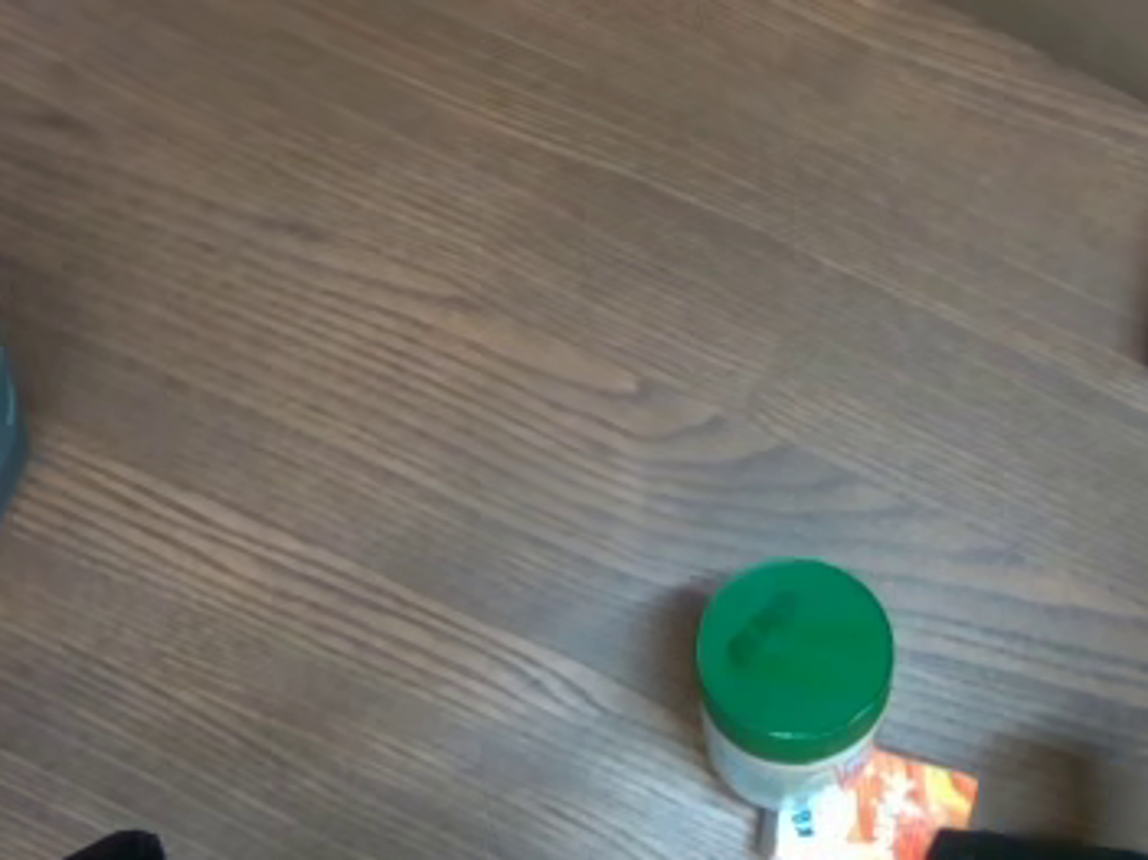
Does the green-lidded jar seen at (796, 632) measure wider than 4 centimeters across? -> yes
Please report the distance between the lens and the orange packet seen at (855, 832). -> It's about 40.3 centimeters away.
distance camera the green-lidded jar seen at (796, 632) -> 35.4 centimeters.
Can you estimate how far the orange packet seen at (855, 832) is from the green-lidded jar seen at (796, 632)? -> Close to 9.9 centimeters.
